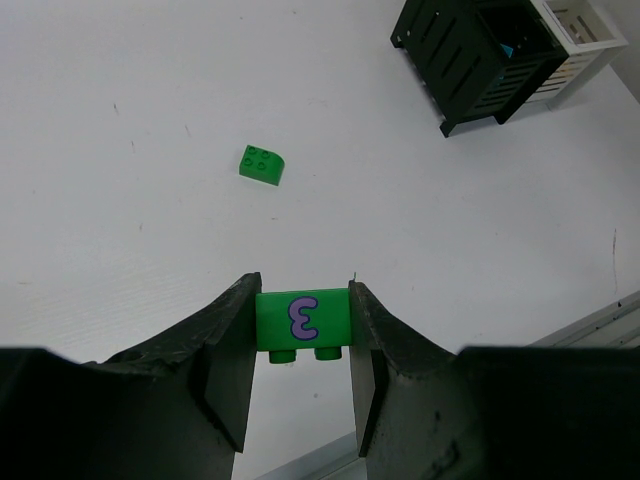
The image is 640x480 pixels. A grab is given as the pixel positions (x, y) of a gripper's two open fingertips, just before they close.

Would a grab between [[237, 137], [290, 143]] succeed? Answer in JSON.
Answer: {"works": false, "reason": "misses"}

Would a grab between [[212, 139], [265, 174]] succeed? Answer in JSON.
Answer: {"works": false, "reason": "finger_hits_object"}

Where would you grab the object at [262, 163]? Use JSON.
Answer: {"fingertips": [[229, 167], [294, 169]]}

